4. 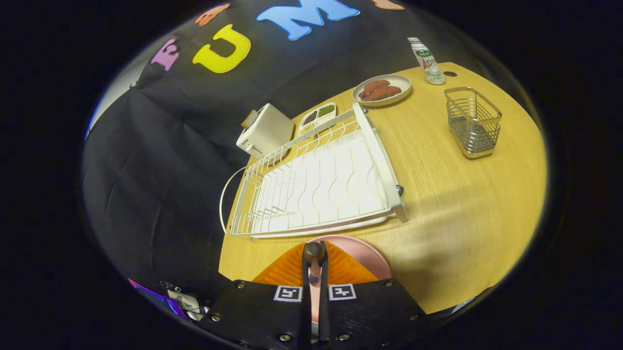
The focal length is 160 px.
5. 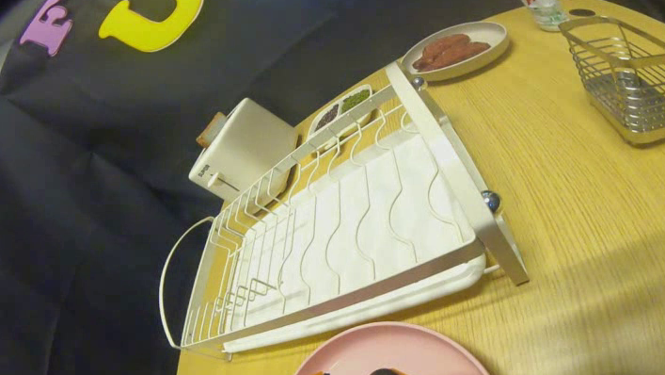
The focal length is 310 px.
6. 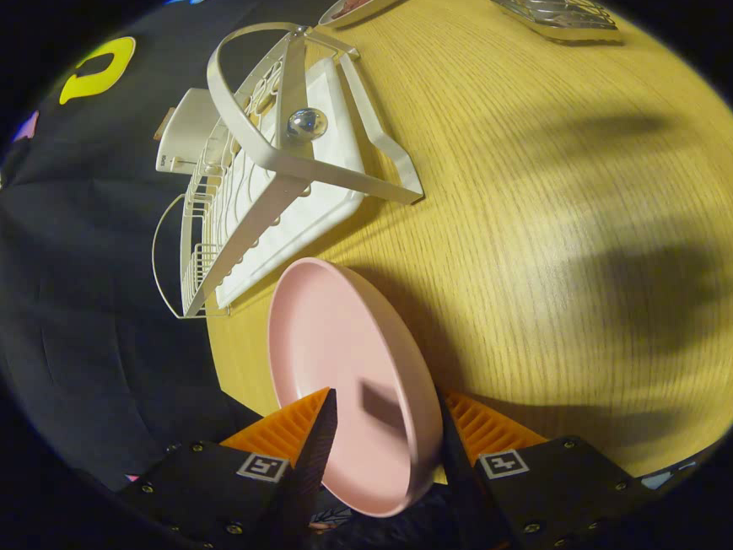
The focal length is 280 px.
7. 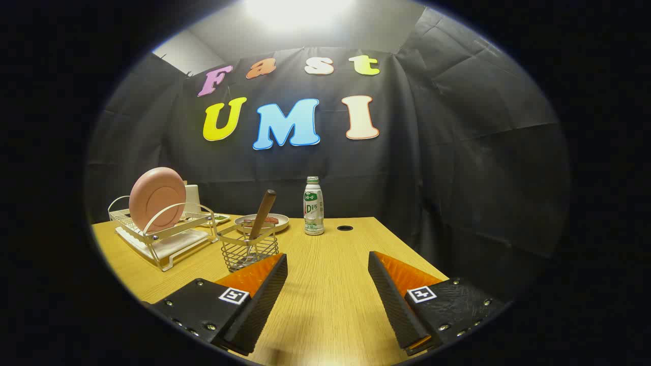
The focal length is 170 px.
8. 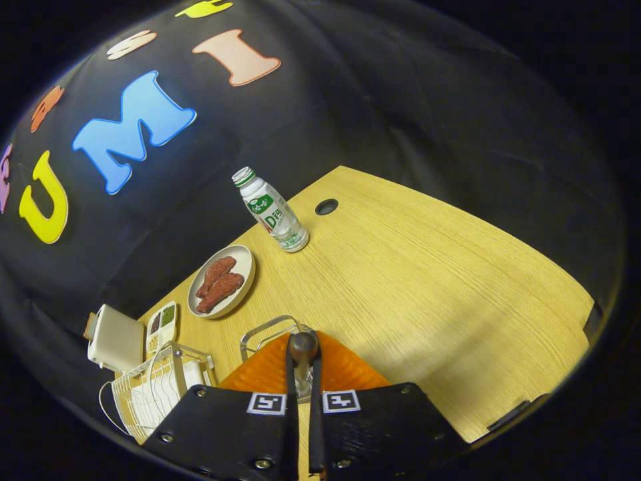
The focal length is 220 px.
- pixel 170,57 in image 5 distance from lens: 64.4 centimeters
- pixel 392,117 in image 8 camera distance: 58.7 centimeters
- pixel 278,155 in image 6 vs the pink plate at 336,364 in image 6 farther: the pink plate at 336,364 in image 6
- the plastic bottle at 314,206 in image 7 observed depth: 47.6 centimeters
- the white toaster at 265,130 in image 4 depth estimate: 45.7 centimeters
